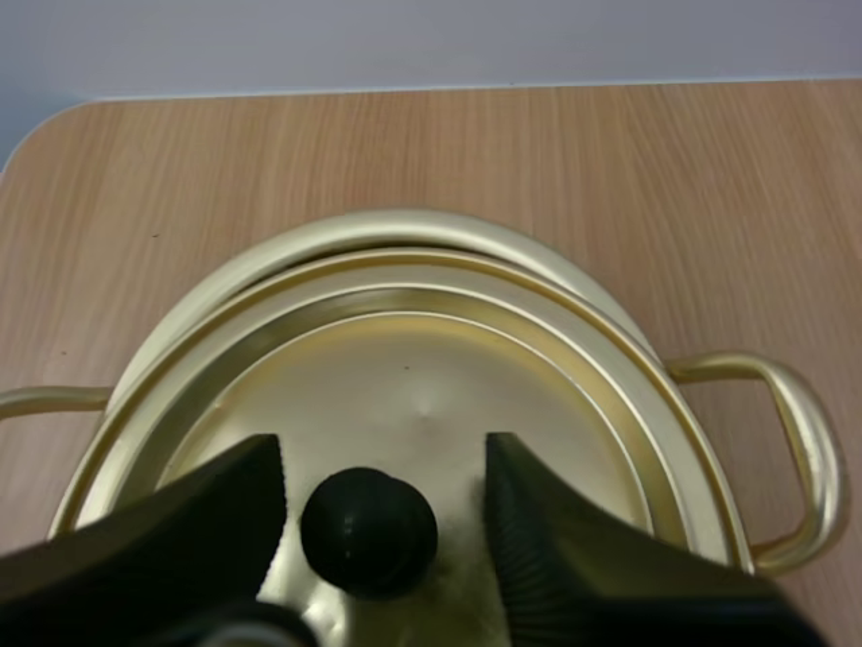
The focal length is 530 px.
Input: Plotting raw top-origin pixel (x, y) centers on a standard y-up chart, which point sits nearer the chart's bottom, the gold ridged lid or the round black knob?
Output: The gold ridged lid
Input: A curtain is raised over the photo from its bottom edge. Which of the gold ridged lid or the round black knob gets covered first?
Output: The round black knob
